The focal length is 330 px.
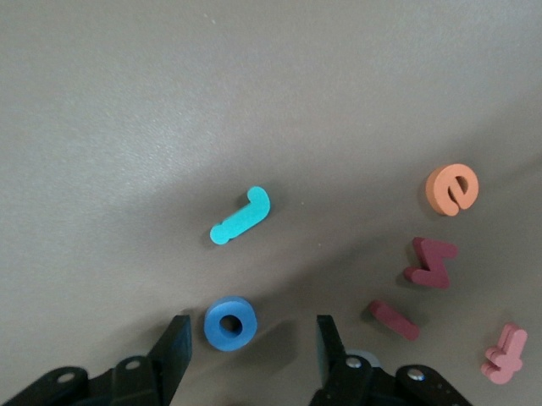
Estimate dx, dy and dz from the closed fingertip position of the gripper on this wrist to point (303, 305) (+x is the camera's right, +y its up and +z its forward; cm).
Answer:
(2.6, 1.1, 0.5)

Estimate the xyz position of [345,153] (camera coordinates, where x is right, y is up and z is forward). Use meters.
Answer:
(0.036, 0.027, 0.166)

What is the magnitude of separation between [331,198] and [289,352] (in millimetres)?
83

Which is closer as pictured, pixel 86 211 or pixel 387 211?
pixel 86 211

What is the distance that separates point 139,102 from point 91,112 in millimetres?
22

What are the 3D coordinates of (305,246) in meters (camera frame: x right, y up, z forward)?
(0.016, -0.020, 0.167)

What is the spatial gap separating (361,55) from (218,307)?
14.3 centimetres

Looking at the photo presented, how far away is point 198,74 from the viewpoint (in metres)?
0.153

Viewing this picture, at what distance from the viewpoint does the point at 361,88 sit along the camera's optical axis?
0.165 m

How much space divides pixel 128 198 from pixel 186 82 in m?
0.061

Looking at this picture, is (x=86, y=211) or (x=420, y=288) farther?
(x=420, y=288)

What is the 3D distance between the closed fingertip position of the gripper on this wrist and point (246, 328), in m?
0.007

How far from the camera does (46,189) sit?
0.482 feet

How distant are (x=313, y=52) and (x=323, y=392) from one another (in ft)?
0.475

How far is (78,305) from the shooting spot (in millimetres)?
153

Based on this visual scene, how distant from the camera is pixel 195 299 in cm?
16.1

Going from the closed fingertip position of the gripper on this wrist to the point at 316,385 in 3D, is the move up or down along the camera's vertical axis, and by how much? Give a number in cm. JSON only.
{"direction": "down", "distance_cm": 3.3}

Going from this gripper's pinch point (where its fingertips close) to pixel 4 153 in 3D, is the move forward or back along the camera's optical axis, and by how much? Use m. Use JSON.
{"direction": "back", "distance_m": 0.021}

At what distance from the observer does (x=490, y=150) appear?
17.8 cm

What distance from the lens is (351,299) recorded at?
0.567ft

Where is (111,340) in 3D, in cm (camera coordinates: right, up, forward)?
(-7.8, -6.4, 15.6)

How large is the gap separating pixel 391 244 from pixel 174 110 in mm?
128

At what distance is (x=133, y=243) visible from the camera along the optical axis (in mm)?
154

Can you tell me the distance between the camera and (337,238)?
0.169 m

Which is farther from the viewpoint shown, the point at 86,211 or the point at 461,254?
the point at 461,254
